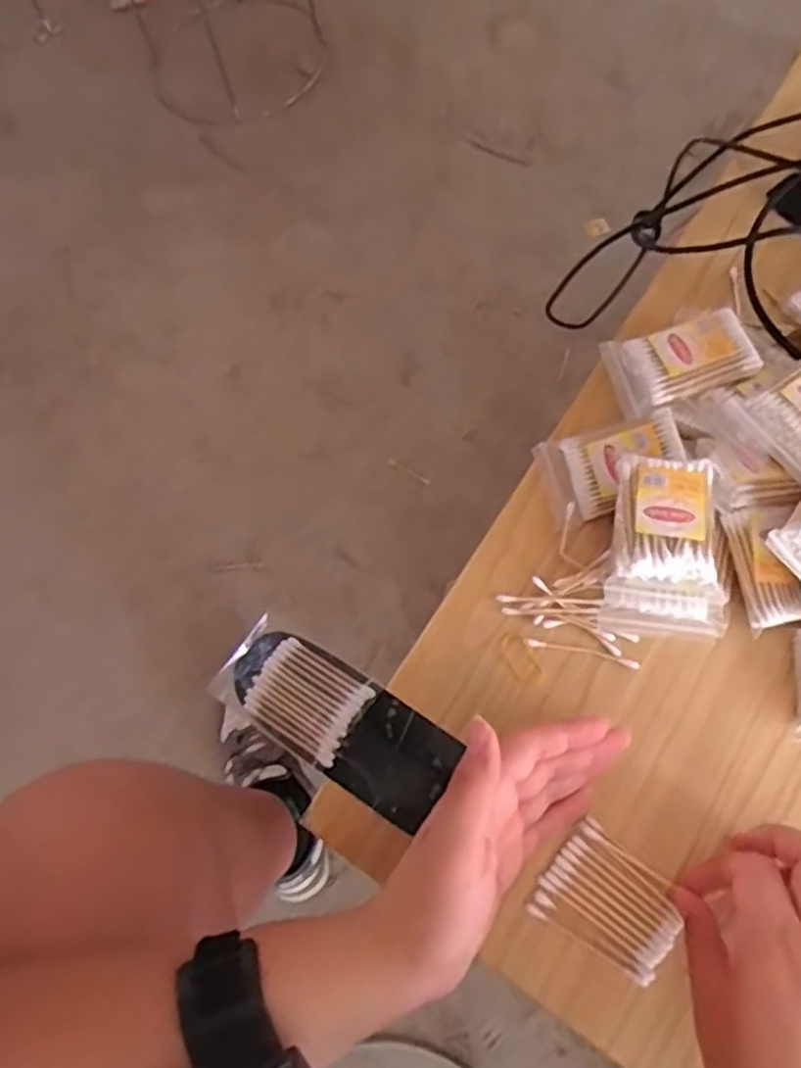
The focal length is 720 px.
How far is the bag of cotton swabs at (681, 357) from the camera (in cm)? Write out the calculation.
Edges: (612, 385), (747, 334)
Actual size ≈ 9.7 cm
Apparent size = √((747 - 612)² + (385 - 334)²) = 144 px
Depth = focal length × actual size / apparent size = 720 × 9.7 / 144 = 48.5 cm
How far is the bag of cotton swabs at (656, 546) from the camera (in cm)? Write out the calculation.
Edges: (663, 459), (663, 636)
Actual size ≈ 10.7 cm
Apparent size = 636 - 459 = 177 px
Depth = focal length × actual size / apparent size = 720 × 10.7 / 177 = 43.5 cm
